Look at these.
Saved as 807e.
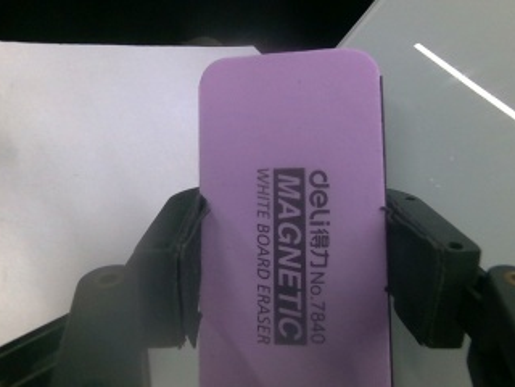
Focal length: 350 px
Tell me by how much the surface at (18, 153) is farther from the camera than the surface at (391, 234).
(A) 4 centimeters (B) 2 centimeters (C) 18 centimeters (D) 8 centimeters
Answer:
C
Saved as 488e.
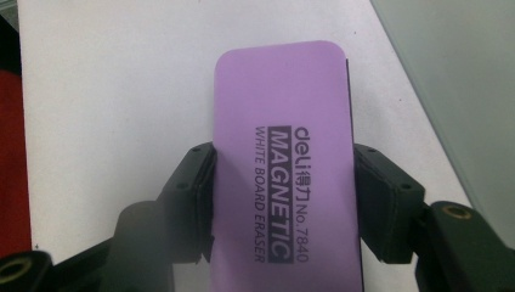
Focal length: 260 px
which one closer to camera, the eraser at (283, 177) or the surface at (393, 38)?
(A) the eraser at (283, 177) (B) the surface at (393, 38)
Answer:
A
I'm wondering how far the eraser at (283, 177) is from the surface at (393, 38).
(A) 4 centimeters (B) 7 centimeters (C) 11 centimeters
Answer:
C
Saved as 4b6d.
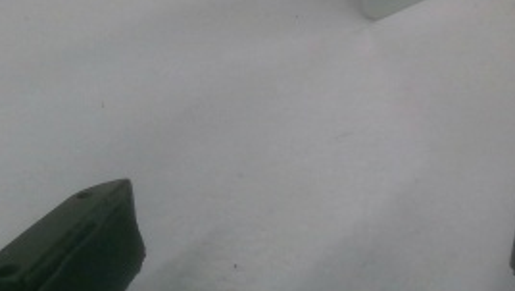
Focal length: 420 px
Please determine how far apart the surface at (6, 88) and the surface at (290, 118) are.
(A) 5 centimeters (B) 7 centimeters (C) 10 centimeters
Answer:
C
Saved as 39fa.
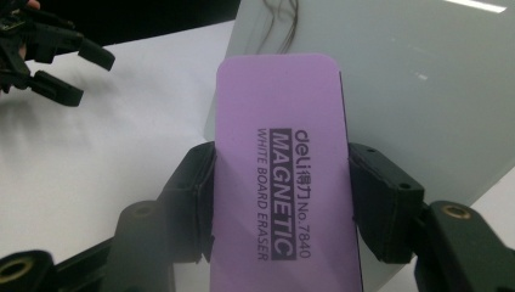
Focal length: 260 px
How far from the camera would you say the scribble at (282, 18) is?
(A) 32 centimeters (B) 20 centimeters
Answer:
B
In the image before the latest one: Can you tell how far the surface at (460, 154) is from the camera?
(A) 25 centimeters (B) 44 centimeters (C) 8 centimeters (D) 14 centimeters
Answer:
D
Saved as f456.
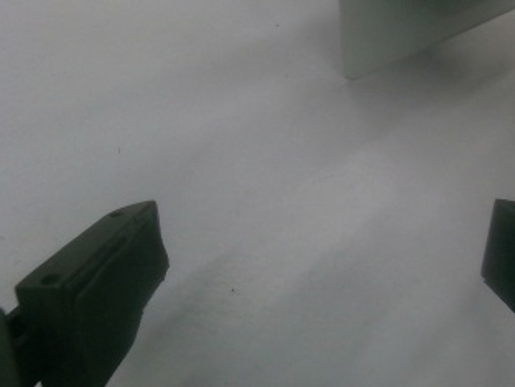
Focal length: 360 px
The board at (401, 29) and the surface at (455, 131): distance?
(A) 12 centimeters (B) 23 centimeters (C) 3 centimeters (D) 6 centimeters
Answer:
D
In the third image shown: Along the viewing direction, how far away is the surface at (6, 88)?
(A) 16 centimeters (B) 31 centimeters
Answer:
A
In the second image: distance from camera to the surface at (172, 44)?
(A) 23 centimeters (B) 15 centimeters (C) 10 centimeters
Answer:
B
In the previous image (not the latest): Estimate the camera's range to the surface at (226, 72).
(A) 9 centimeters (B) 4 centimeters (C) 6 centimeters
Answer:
A
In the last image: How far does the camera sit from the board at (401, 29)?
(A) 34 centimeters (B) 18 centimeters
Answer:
B
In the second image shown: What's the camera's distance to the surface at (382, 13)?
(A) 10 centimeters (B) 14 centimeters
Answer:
B
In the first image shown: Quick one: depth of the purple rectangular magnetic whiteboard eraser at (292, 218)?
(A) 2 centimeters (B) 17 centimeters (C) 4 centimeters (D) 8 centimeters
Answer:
D
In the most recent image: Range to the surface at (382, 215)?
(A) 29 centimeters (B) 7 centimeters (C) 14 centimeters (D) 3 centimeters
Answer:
C
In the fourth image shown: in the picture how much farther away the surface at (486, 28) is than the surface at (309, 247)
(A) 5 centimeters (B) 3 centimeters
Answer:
B
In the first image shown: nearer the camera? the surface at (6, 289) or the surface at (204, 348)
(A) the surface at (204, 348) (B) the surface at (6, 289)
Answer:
A
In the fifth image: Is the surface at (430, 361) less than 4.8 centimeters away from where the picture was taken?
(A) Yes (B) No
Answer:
B
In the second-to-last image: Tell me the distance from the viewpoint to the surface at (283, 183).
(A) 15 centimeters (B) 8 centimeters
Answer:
B
